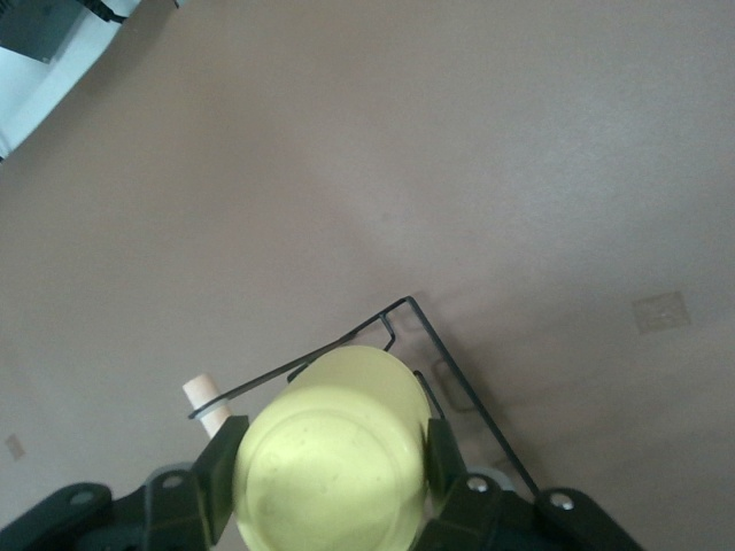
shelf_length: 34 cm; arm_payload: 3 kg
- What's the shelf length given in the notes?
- The shelf length is given as 34 cm.
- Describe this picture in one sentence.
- A wrist-camera view of black gripper jaws around a pale yellow cup, with a dark wire rack with a light peg beyond it on a plain beige-grey surface.
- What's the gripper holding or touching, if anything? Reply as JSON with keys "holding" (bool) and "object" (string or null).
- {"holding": true, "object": "yellow cup"}
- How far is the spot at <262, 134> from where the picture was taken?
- 0.386 meters.
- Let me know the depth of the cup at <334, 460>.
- 0.126 meters.
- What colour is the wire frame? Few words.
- Black or dark grey
